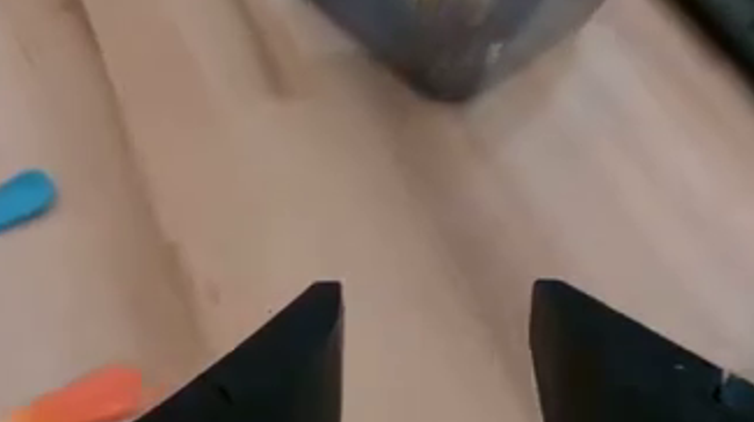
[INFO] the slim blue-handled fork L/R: Left.
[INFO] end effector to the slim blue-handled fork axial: 16.5cm.
